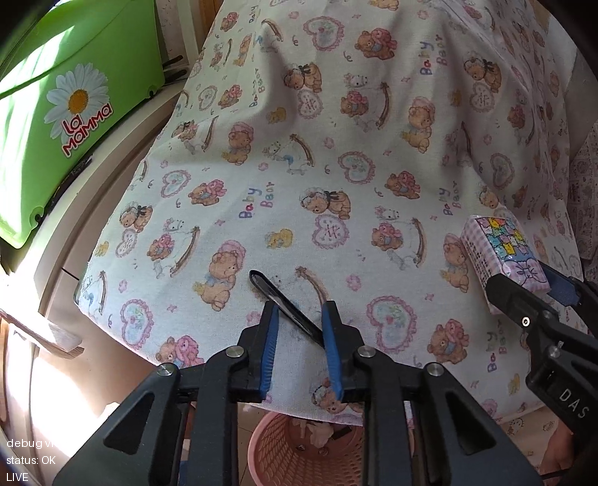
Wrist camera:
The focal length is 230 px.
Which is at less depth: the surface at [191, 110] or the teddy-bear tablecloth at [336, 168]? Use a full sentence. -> Weighing the surface at [191, 110] against the teddy-bear tablecloth at [336, 168] for camera distance, the nearer is the teddy-bear tablecloth at [336, 168].
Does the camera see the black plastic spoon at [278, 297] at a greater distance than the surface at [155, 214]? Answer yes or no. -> no
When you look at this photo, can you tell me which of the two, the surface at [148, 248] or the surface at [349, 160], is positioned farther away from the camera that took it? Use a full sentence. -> Between the surface at [148, 248] and the surface at [349, 160], the more distant from the lens is the surface at [349, 160].
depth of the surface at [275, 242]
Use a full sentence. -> The range from the camera to the surface at [275, 242] is 15.3cm.
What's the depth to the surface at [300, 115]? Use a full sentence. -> From the viewpoint of this photo, the surface at [300, 115] is 18.4cm away.
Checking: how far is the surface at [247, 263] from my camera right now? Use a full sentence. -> From where the picture was taken, the surface at [247, 263] is about 14.6cm away.
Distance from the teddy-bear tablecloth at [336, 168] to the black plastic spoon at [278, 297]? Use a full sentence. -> The distance from the black plastic spoon at [278, 297] to the teddy-bear tablecloth at [336, 168] is 12.2cm.
